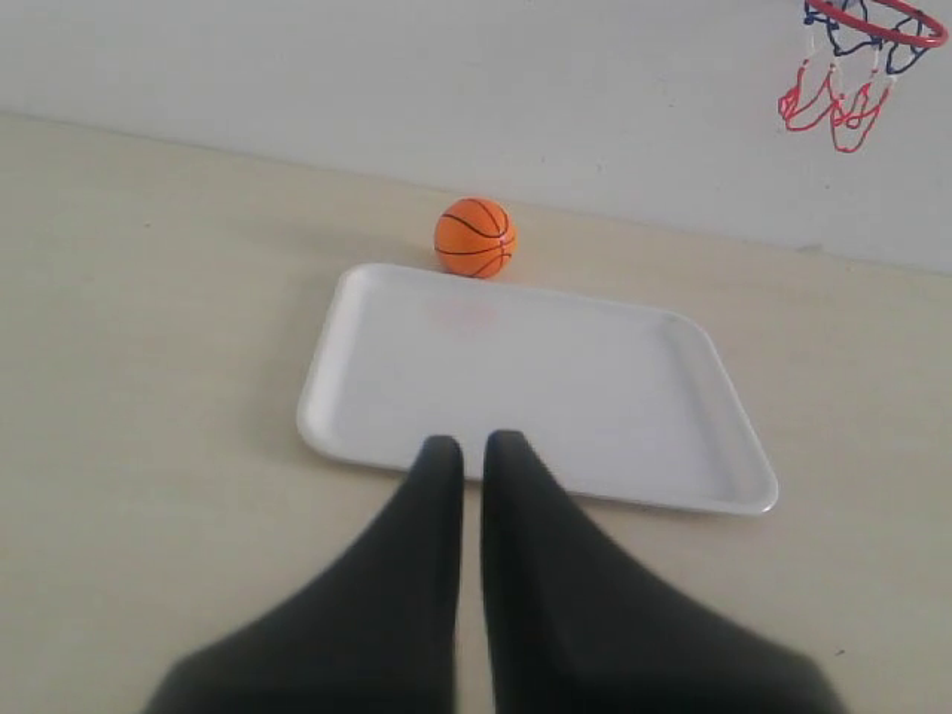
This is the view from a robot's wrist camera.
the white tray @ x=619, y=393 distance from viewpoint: 45.9 cm
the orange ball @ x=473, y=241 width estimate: 5.9 cm
